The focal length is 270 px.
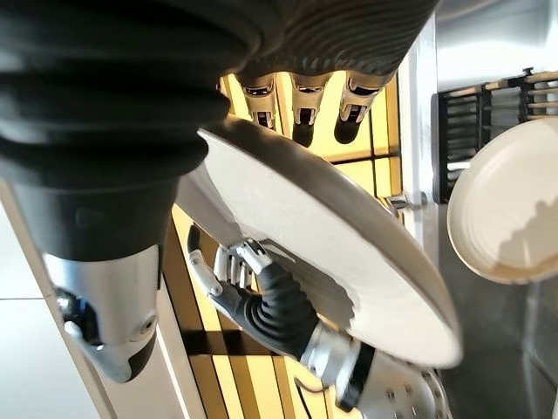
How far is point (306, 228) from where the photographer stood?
0.19 m

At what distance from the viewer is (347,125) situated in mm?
163

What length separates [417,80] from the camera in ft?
1.54

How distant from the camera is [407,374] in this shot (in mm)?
222

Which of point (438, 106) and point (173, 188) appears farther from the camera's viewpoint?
point (438, 106)

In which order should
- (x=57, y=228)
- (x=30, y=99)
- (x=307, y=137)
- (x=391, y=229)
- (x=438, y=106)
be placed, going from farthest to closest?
(x=438, y=106), (x=307, y=137), (x=391, y=229), (x=57, y=228), (x=30, y=99)

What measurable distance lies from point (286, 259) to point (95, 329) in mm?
172

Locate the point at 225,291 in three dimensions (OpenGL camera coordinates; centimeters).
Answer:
(-3.4, -5.9, -23.4)

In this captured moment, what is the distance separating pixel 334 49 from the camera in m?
0.08

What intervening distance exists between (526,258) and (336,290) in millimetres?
296

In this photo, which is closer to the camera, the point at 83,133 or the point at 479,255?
the point at 83,133

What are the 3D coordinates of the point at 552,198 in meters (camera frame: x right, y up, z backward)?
(0.340, 0.029, -0.323)

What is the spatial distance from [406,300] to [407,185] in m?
0.45

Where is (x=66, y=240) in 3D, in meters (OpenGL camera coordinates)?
(-0.052, -0.005, -0.072)

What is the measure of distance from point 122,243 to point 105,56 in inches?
2.01

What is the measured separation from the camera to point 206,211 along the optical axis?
0.25 metres

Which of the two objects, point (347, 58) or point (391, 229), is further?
point (391, 229)

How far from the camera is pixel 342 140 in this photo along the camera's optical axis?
17.5 centimetres

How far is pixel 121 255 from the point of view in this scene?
85 millimetres

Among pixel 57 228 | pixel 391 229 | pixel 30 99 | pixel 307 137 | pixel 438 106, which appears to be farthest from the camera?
pixel 438 106

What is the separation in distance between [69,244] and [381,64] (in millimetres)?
108

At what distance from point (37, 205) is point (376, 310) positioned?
0.21m

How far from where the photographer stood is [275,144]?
0.11m
